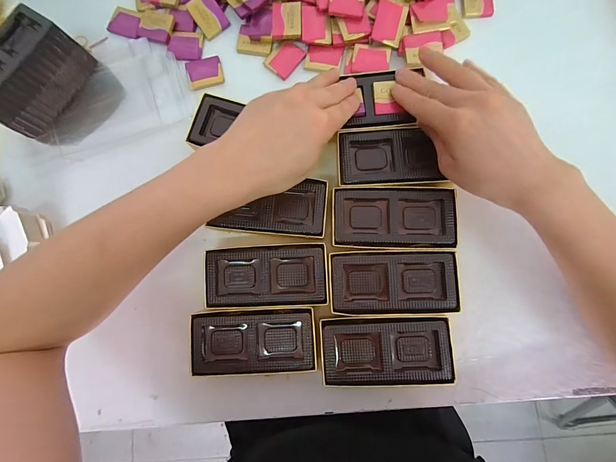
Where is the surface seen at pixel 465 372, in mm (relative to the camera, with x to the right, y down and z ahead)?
(152, 136, 273)

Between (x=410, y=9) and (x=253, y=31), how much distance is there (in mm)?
171

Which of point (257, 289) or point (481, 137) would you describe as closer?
point (481, 137)

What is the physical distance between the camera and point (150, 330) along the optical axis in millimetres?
289

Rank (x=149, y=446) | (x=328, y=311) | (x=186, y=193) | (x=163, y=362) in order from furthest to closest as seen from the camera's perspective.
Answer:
(x=149, y=446), (x=163, y=362), (x=328, y=311), (x=186, y=193)

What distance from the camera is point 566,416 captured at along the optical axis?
0.848 m

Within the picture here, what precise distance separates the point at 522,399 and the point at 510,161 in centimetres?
22.5

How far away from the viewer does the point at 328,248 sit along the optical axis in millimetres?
262

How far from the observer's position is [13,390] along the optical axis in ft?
0.616

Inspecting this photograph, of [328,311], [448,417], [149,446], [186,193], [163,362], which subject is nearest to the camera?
[186,193]

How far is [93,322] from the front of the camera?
0.698ft

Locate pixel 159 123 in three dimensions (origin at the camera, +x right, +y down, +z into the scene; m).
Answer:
(-0.164, -0.119, 0.314)

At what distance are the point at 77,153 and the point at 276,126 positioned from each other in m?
0.260

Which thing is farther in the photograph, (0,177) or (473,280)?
(0,177)

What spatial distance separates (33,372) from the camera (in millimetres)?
200

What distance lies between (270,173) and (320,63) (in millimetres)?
178

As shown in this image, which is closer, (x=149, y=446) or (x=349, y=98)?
(x=349, y=98)

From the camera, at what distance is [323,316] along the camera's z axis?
0.838 feet

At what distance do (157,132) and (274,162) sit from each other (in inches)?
7.14

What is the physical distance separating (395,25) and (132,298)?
39.2 centimetres

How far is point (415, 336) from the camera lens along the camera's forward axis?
25.6cm

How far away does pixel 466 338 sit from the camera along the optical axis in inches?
10.89

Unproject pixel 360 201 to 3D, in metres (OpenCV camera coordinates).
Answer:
(0.050, -0.028, 0.270)
